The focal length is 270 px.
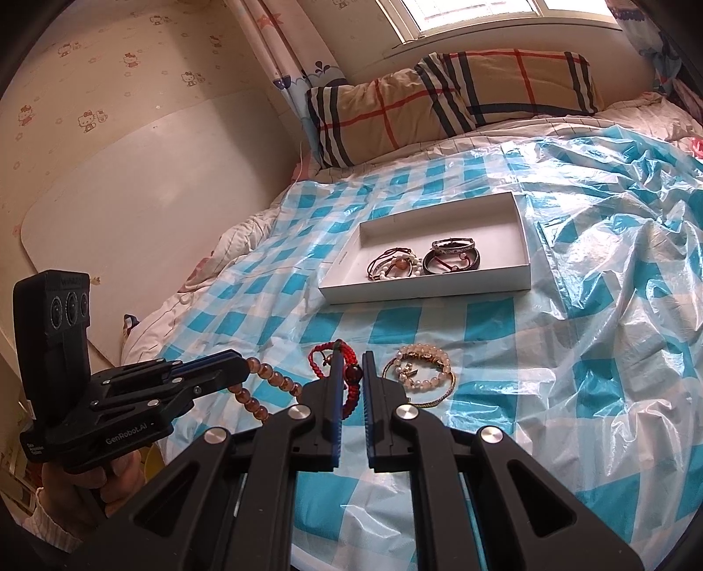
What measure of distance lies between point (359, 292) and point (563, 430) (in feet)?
0.966

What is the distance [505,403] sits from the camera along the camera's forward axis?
0.605 ft

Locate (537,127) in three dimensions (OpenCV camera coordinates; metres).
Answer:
(0.544, -0.496, 0.543)

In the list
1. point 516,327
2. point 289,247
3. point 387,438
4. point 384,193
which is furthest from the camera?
point 384,193

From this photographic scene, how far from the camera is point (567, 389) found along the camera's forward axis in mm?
153

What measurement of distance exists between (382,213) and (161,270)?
2.425 ft

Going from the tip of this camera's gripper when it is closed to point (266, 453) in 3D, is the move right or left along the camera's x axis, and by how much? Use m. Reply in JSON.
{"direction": "left", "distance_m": 0.024}

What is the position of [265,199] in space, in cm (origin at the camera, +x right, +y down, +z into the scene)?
(-40.4, -44.1, 114.5)

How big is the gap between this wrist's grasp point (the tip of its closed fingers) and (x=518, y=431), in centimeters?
14.2

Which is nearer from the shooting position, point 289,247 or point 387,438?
point 387,438

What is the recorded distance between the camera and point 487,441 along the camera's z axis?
0.061 metres

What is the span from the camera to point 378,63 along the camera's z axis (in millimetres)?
831

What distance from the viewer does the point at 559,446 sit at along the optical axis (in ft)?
0.401

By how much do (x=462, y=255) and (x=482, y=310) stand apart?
9.9cm

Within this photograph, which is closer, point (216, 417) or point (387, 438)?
point (387, 438)

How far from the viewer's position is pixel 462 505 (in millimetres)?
42

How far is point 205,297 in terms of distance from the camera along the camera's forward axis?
0.602 m

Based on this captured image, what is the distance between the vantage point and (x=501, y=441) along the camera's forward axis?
6.0 cm

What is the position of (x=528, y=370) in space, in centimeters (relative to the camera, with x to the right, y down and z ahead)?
(15.5, 6.6, 19.7)

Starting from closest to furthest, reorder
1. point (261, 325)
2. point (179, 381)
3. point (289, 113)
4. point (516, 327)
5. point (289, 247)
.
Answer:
1. point (179, 381)
2. point (516, 327)
3. point (261, 325)
4. point (289, 247)
5. point (289, 113)

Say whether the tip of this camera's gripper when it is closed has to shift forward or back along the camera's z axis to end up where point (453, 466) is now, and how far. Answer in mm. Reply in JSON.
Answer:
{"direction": "back", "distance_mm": 75}

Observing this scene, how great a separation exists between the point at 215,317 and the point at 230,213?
0.633 m

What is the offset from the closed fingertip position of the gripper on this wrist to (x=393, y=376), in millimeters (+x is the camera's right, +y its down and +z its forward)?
(41, 46, 137)

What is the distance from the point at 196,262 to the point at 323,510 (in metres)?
0.941

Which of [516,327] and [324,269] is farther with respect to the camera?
[324,269]

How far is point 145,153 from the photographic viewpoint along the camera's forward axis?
0.661 m

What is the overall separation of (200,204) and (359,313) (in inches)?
34.09
